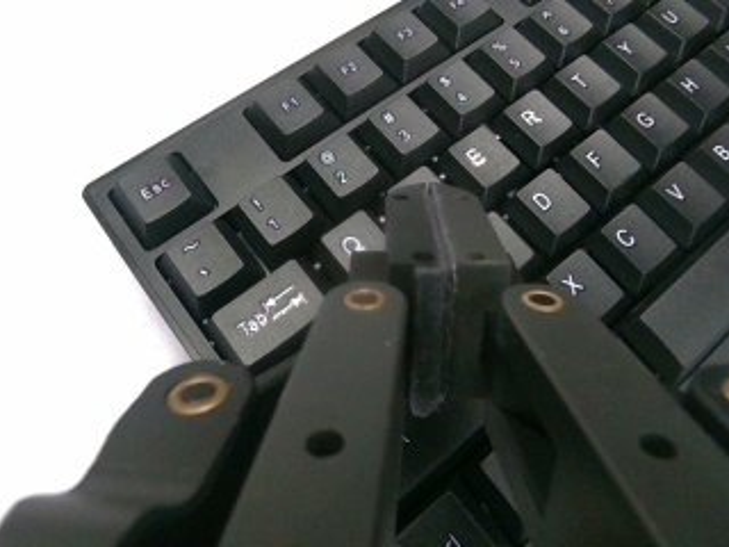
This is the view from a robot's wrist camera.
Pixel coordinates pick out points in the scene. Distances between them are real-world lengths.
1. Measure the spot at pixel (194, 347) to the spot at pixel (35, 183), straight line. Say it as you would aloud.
three inches
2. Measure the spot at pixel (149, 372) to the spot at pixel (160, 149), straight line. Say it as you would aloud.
two inches
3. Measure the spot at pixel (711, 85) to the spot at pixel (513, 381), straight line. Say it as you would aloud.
four inches
